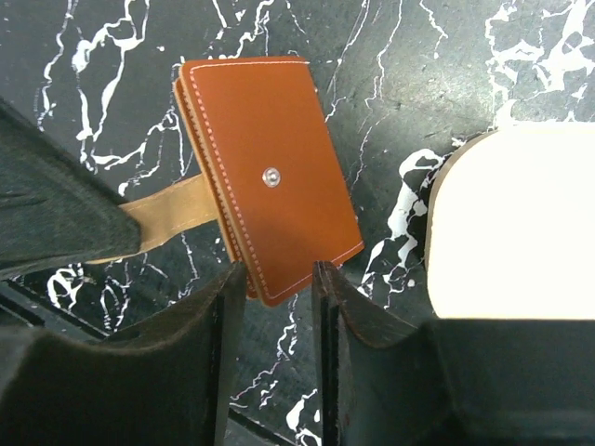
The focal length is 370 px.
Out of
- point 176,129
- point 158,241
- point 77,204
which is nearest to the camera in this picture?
point 77,204

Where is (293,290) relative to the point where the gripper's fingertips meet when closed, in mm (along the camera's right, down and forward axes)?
(6, 11, 13)

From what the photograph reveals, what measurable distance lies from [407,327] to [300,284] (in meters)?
0.09

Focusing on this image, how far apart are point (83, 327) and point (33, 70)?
186mm

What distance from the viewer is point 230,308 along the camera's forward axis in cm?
11.4

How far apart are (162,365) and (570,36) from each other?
0.686 ft

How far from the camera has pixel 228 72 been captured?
148mm

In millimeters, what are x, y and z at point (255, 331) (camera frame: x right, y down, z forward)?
(-28, 69, 240)

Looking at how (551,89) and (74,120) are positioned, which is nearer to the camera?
(551,89)

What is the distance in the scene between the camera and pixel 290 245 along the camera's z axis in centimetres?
16.3

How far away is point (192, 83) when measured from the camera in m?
0.14

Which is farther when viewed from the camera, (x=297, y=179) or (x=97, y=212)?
(x=297, y=179)

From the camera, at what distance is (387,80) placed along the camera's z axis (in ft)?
0.61

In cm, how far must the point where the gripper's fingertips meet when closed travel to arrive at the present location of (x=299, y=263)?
1.9

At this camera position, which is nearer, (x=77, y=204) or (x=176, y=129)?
(x=77, y=204)

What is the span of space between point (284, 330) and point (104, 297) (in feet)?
0.45

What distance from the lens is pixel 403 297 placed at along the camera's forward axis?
8.28 inches

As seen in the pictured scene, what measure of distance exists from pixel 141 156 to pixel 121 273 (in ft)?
0.28

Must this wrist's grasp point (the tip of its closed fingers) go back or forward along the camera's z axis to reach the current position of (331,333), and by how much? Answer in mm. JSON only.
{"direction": "back", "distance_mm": 50}

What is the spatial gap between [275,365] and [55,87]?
0.23 meters

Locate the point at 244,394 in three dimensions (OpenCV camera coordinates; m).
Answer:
(-0.038, 0.118, 0.255)

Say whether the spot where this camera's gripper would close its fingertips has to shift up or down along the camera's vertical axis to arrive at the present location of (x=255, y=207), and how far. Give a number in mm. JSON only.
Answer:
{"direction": "up", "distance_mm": 25}

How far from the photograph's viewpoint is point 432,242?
156 millimetres

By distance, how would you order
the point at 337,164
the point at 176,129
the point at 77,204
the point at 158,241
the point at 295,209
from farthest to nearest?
the point at 176,129 → the point at 337,164 → the point at 295,209 → the point at 158,241 → the point at 77,204

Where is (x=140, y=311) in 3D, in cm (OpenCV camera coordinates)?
(-11.3, 6.1, 26.1)

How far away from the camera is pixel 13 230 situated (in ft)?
0.35

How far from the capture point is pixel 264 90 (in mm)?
160
